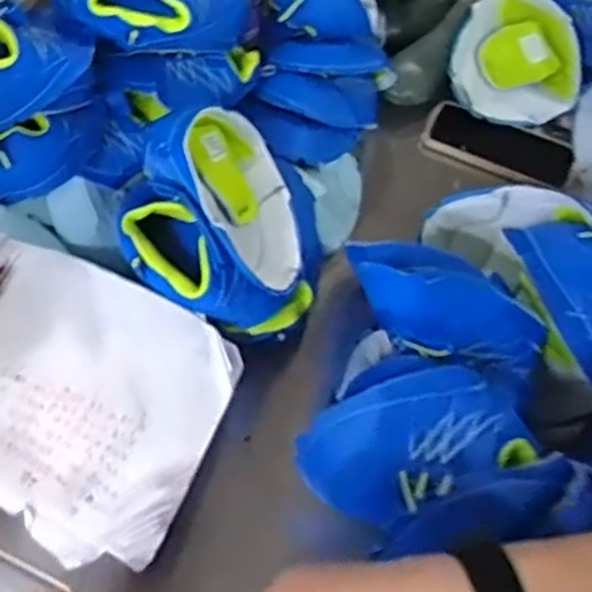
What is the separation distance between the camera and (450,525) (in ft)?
1.823

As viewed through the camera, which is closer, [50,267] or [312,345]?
[50,267]

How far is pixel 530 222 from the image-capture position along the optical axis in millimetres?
770

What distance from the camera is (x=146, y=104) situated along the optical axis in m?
0.745

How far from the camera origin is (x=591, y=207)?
758 mm

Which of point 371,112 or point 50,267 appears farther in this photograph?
point 371,112

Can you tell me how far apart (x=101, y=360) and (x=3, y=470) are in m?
0.111

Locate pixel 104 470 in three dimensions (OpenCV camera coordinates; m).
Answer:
(-0.142, 0.126, 0.569)

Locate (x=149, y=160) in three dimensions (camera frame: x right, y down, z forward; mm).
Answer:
(-119, -110, 602)

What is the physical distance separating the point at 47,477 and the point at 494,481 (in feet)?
0.994

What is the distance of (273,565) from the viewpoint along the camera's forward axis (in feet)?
2.198

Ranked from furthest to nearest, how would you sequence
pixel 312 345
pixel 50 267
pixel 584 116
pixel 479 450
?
pixel 584 116 > pixel 312 345 > pixel 50 267 > pixel 479 450

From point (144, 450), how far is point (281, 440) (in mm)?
147

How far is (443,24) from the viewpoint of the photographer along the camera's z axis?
0.941 metres

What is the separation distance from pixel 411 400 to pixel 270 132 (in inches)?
13.05

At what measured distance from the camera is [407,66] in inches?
36.29

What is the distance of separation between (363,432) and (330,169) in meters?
0.337

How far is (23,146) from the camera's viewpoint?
0.620m

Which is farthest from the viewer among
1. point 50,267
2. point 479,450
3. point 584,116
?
point 584,116

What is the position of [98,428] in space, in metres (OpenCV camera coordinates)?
(-0.151, 0.100, 0.583)

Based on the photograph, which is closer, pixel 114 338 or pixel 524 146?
pixel 114 338

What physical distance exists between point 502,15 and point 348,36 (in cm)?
25.2

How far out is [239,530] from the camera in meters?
0.681
